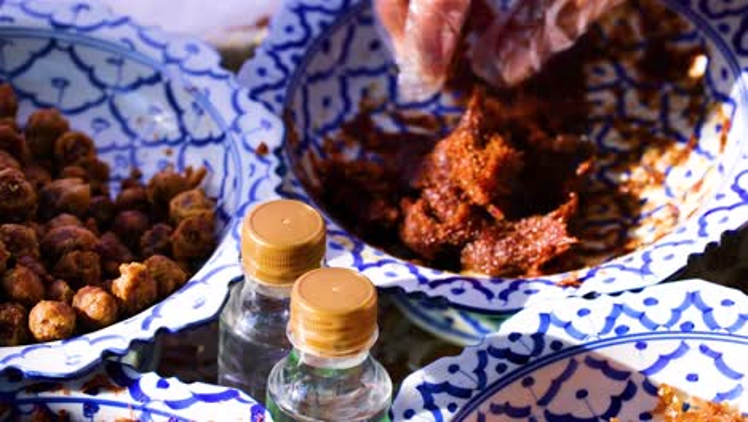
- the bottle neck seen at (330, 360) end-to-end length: 0.03 m
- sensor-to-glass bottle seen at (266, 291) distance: 0.73 m
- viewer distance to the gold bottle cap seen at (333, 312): 0.65 m
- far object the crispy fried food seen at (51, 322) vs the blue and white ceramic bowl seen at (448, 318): The blue and white ceramic bowl
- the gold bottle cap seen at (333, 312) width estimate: 0.03 m
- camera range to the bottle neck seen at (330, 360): 0.67 m
